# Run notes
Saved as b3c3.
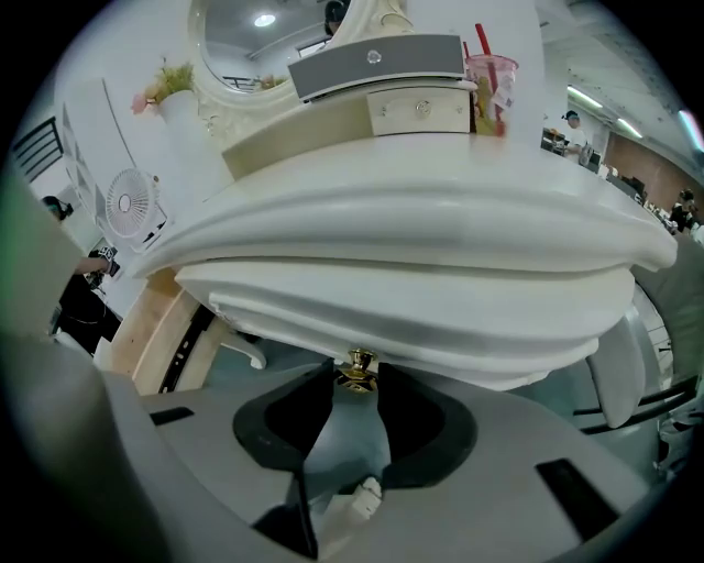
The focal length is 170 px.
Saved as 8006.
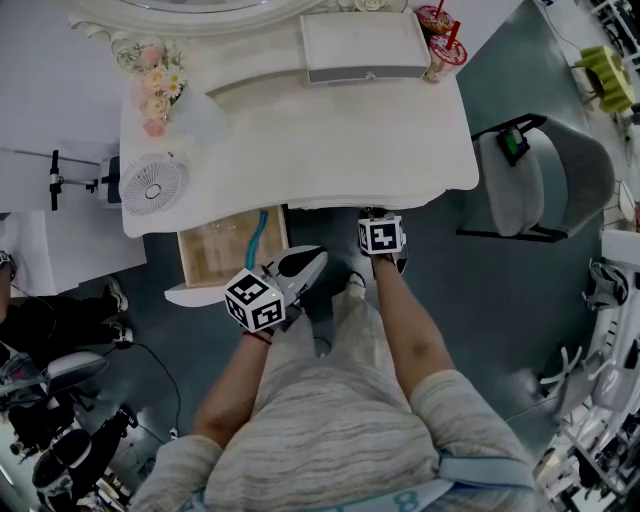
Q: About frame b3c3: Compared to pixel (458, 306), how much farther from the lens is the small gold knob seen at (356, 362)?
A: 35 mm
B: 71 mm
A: A
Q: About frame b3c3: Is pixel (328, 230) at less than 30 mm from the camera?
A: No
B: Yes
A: A
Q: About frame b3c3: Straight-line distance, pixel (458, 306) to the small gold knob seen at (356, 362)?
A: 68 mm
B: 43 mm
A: A
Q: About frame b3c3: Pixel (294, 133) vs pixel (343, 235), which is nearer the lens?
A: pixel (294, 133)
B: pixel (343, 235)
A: B
